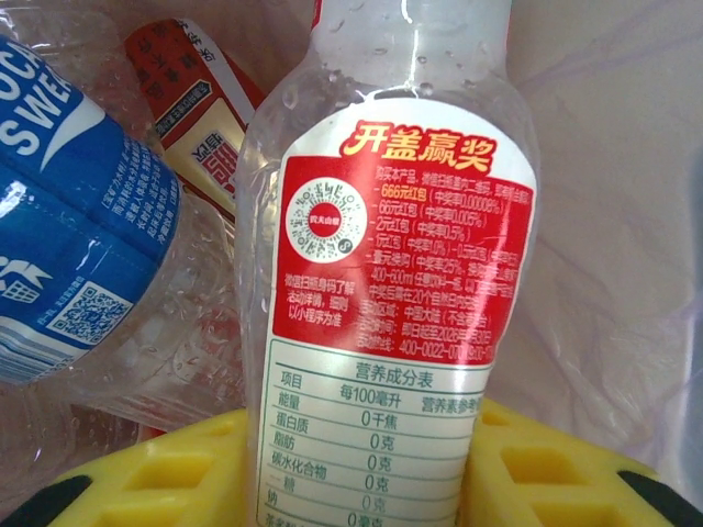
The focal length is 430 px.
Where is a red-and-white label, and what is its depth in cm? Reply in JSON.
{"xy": [409, 194], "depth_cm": 6.2}
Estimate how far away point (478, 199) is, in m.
0.064
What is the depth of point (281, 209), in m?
0.067
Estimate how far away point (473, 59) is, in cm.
7.2
